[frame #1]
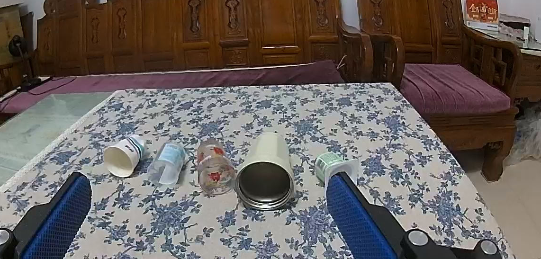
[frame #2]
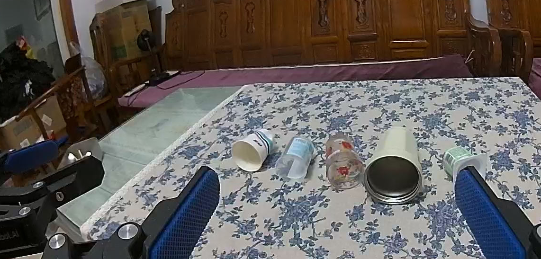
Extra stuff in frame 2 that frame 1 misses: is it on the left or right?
Left.
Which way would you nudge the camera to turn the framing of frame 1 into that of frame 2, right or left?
Left.
